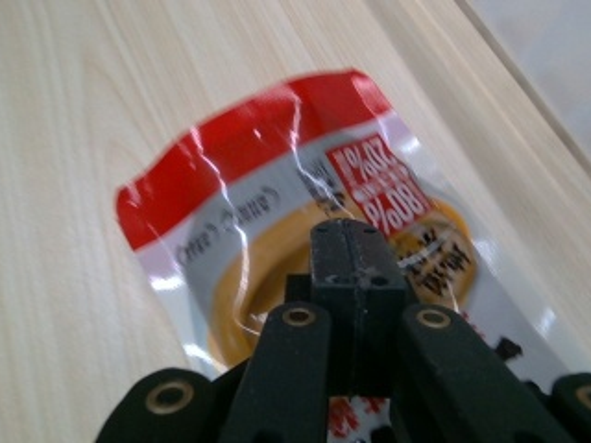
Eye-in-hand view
Query: Would point <495, 78> be more than 9 centimetres from the camera in this shot?
Result: yes
Query: Would point <503, 287> be more than 5 centimetres from the camera in this shot?
Result: yes
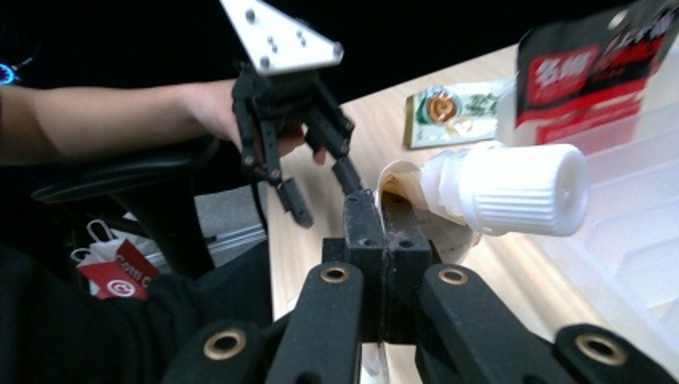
Query: Would point <263, 164> be more than 10 centimetres from the camera in this shot?
Result: yes
Query: Would point <586, 300> be more than 30 centimetres from the camera in this shot?
Result: no
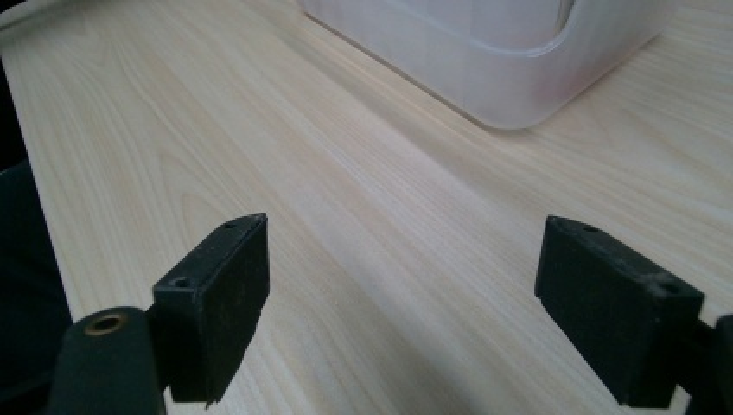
Query: Would point <426, 265> be more than 30 centimetres from the camera in this shot?
Result: no
Query: Would point <35, 168> be more than 40 centimetres from the camera in this shot?
Result: no
